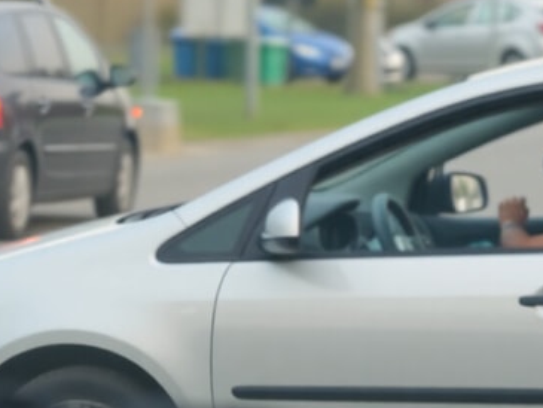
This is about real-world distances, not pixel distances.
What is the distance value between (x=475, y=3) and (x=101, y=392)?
40318 mm

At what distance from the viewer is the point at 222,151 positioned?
1058 inches

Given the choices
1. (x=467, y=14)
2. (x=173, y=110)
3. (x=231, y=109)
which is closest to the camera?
(x=173, y=110)

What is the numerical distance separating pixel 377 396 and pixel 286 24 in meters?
45.2

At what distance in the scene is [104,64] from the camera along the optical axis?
1797cm

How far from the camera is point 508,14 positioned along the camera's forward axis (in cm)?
4533

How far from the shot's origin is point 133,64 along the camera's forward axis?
41220mm

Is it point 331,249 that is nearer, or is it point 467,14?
point 331,249

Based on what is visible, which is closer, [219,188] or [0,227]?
[219,188]

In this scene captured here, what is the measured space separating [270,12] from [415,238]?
44.7m

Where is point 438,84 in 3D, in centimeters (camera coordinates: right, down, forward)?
(346, -248, 4973)

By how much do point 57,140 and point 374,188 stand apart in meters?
9.68

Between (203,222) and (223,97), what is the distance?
35298 mm

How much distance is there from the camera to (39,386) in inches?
240

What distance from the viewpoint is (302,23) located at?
5207 centimetres

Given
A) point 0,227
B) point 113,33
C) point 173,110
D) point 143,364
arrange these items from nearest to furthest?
point 143,364 → point 0,227 → point 173,110 → point 113,33

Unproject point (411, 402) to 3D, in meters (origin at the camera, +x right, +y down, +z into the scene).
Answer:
(0.33, 0.48, 5.74)

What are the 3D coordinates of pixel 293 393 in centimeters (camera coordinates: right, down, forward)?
(5, 46, 584)

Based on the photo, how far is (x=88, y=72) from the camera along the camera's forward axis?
54.7 feet

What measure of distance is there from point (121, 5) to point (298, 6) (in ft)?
22.1

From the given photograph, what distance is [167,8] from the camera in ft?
243

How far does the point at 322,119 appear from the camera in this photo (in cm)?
3405

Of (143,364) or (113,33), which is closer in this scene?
(143,364)
